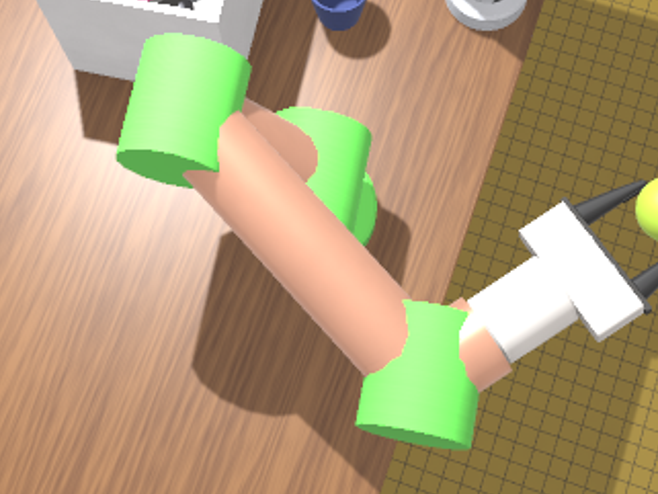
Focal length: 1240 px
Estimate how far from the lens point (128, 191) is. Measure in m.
1.41 m
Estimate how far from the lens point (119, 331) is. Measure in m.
1.37 m
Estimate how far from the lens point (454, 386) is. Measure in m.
1.11 m
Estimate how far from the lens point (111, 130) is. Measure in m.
1.43 m
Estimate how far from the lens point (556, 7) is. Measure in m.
2.19 m
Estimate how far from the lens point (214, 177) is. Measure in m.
1.11 m
